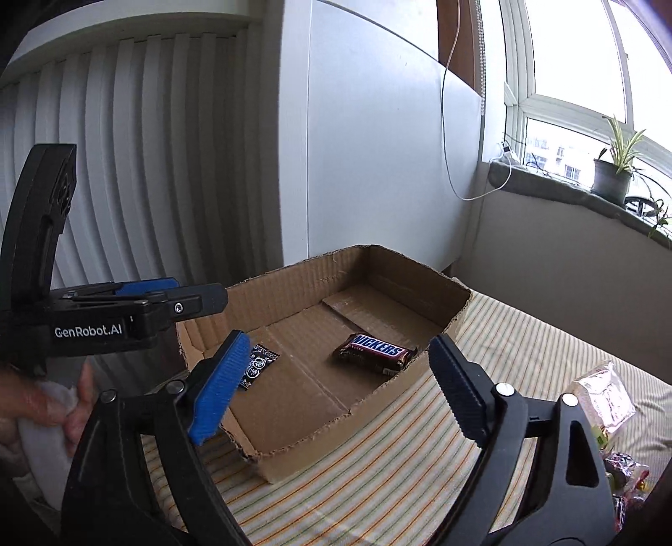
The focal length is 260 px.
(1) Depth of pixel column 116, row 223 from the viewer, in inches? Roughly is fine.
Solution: The camera is 9 inches from pixel column 116, row 223.
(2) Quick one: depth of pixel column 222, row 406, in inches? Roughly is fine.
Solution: Looks like 3 inches.
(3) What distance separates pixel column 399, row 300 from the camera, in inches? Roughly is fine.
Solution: That's 13 inches.
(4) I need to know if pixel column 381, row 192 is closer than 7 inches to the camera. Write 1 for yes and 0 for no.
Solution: 0
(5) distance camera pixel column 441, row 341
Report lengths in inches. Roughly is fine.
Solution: Around 4 inches.
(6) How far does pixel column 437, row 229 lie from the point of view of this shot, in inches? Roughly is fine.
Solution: Estimated at 23 inches.
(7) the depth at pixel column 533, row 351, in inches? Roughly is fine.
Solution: 9 inches or so.
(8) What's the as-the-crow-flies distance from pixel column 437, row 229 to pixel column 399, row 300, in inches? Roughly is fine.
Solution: About 12 inches.
